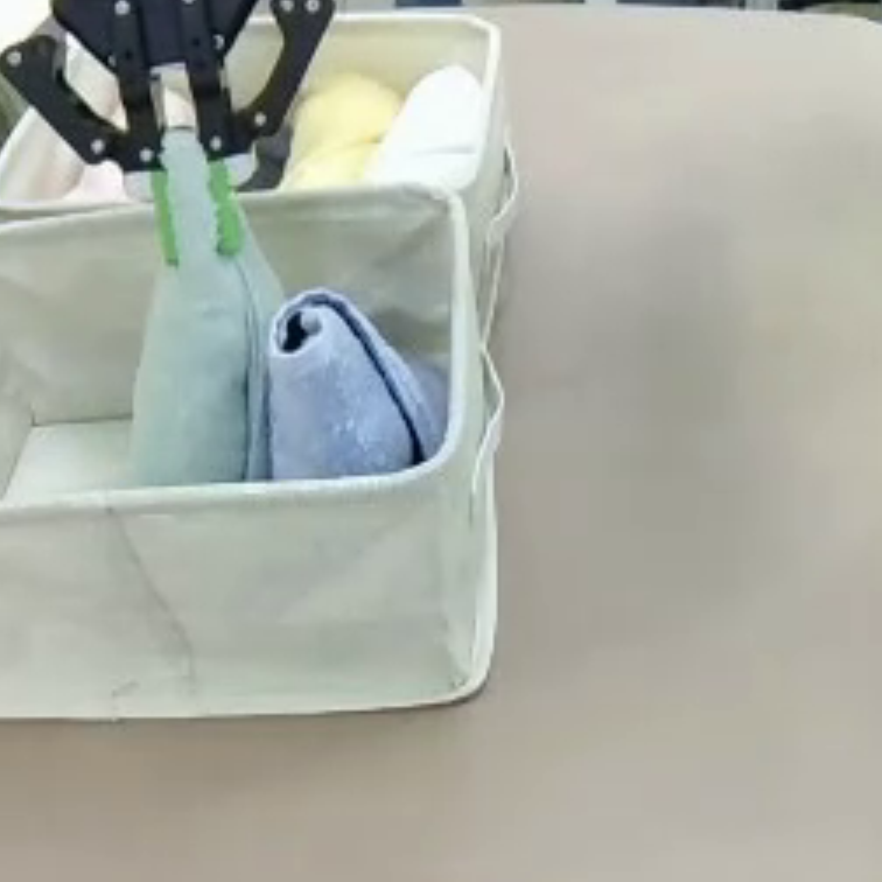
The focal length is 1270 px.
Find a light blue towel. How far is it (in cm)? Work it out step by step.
Pixel: (355, 407)
Edges: (357, 313), (357, 474)
Apparent span = 474 - 313 = 161 px
Physical span ≈ 6.4 cm
Distance = focal length × physical span / apparent span = 1270 × 6.4 / 161 = 50.5 cm
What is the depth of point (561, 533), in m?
0.640
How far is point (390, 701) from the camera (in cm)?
57.5
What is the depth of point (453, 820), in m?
0.539
